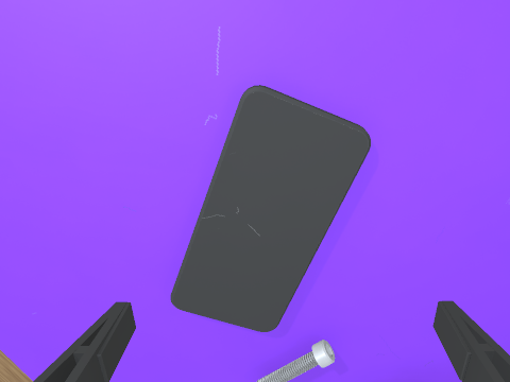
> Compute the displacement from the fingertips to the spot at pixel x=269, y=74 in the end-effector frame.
left 7 millimetres; up 64 millimetres; forward 91 millimetres
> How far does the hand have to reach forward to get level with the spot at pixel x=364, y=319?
approx. 95 millimetres
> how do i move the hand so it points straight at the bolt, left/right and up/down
right 12 millimetres; down 119 millimetres
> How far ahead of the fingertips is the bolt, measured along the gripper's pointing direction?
approx. 84 millimetres
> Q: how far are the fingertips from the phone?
approx. 84 millimetres
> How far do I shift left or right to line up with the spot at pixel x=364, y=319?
right 53 millimetres
